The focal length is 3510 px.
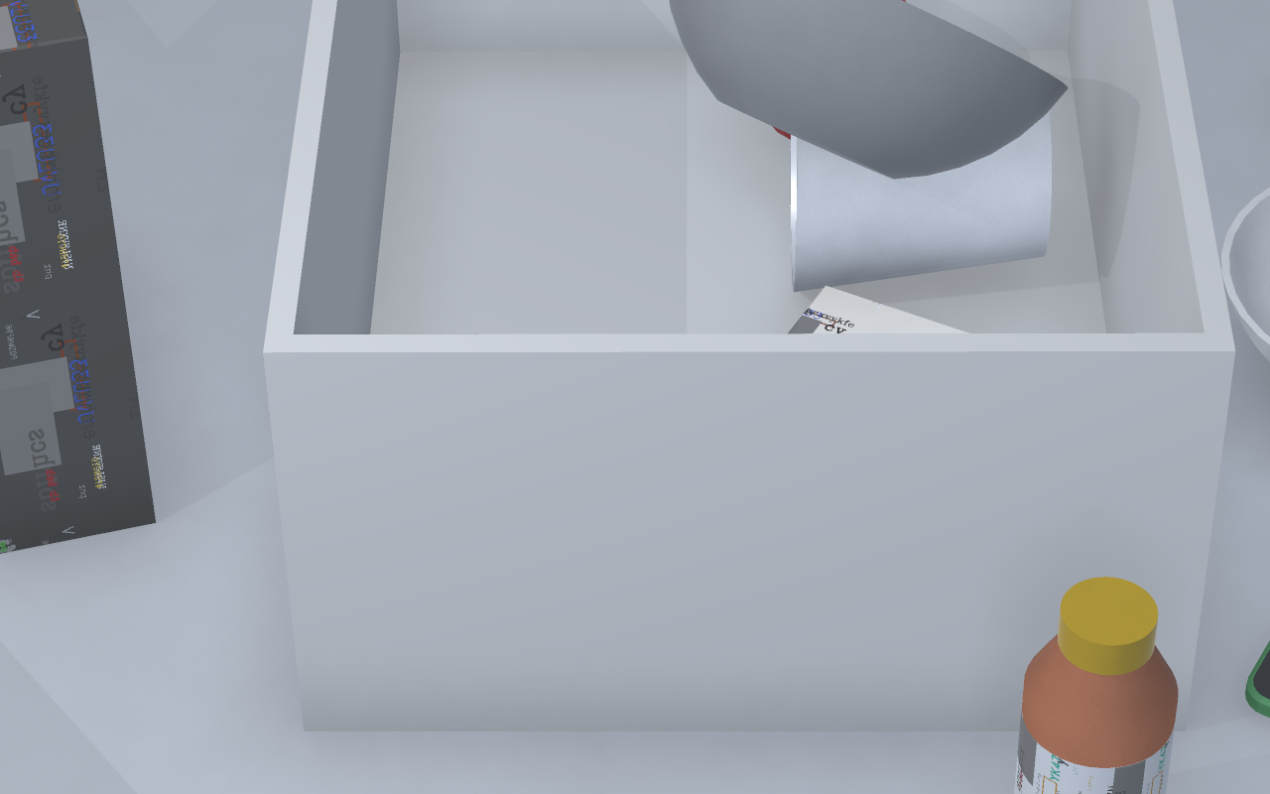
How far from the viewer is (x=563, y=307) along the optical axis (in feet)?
4.464

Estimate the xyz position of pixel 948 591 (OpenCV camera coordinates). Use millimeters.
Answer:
(103, 64, 1149)

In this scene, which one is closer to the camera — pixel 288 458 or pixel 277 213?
pixel 288 458

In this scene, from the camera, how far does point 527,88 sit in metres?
1.468

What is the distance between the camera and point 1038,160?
1315mm

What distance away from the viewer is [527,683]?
1.180 meters

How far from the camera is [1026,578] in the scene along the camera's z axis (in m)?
1.145

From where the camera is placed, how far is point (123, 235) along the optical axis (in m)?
1.402

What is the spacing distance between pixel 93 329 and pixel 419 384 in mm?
168

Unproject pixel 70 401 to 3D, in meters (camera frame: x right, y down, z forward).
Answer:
(-0.197, 0.002, 1.227)

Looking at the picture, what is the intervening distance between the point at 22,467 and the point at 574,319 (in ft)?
0.759

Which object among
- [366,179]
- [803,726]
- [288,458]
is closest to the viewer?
[288,458]

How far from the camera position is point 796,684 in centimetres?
117.9

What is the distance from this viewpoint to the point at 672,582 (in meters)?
1.148

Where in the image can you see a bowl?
[866, 78]

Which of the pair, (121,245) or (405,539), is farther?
(121,245)

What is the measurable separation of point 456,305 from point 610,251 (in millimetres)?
68
